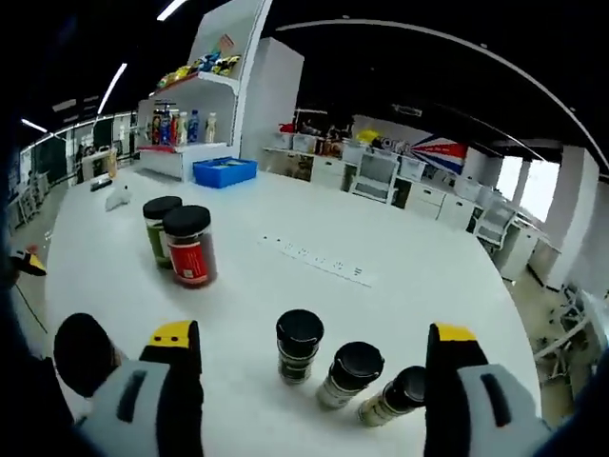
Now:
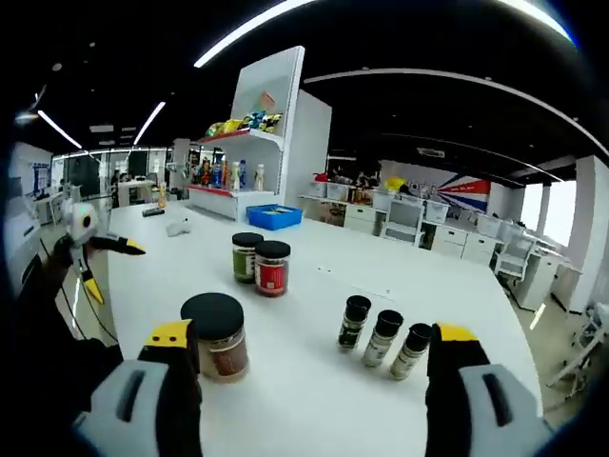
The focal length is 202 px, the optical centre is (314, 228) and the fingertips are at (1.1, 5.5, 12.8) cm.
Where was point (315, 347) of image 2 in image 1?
[250, 377]
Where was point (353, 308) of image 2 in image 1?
[290, 343]
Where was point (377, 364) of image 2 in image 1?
[338, 406]
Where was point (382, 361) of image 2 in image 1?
[345, 404]
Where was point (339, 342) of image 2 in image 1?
[280, 372]
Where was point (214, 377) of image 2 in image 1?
out of view
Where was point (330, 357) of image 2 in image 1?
[271, 394]
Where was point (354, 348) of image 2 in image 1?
[303, 381]
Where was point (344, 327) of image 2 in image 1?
[283, 362]
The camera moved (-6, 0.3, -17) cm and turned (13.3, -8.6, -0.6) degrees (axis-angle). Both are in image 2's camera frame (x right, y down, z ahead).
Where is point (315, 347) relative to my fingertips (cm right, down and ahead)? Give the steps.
In image 1: (250, 377)
Lens distortion: too large to triangulate
Depth by eye ≈ 31.9 cm
Right of the camera ≈ 0.2 cm
Down from the camera ≈ 21.6 cm
Offset = (right, down, depth) - fingertips = (0.2, 21.6, 31.9) - (1.1, 5.5, 12.8) = (-0.9, 16.1, 19.1) cm
Between the fingers? no
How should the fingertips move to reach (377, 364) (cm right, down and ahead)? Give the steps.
In image 1: (338, 406)
Lens distortion: too large to triangulate
Depth by eye ≈ 27.4 cm
Right of the camera ≈ 10.7 cm
Down from the camera ≈ 23.1 cm
Offset = (right, down, depth) - fingertips = (10.7, 23.1, 27.4) - (1.1, 5.5, 12.8) = (9.6, 17.6, 14.6) cm
Between the fingers? no
